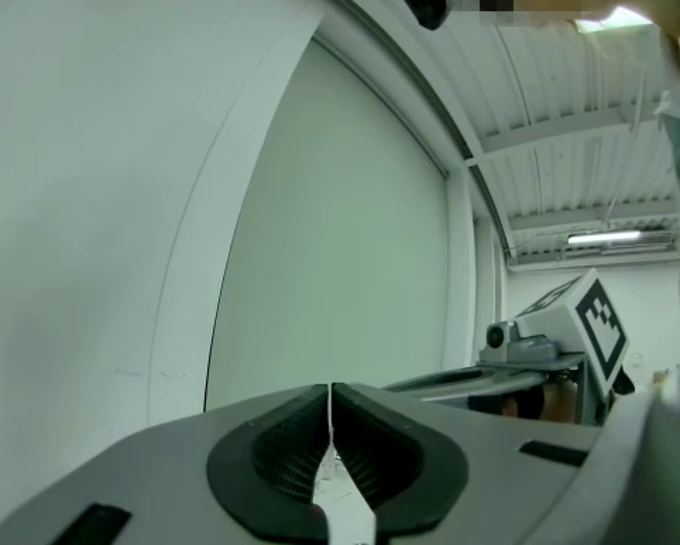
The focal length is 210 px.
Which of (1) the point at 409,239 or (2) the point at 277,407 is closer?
(2) the point at 277,407

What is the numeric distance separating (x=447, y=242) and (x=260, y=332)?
5.019 feet

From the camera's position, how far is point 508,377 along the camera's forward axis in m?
0.098

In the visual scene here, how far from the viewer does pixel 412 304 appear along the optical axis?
1.072 meters

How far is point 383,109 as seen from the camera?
1.123 meters

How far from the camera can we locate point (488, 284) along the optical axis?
207.1cm

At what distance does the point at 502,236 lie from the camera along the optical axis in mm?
2910

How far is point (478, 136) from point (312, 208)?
1.963 m

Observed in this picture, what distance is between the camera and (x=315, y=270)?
660mm

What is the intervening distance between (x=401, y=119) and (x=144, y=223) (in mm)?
1578

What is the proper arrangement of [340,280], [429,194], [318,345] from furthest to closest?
[429,194]
[340,280]
[318,345]

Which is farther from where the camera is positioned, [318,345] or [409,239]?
[409,239]

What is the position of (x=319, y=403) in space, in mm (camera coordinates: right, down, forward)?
(-9, 60, 87)

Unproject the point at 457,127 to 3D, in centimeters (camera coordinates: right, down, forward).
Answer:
(94.2, -116.5, 142.2)

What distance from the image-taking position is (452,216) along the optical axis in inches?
64.14

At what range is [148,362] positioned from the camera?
233mm

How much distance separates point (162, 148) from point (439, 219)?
63.20 inches

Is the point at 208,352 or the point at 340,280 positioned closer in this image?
the point at 208,352

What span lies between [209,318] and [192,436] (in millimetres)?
305

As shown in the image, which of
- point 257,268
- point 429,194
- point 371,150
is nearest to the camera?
point 257,268

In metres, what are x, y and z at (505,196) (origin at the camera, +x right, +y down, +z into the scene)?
(2.157, -1.010, 2.335)

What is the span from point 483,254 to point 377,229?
6.428 feet

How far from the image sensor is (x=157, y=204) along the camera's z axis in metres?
0.264
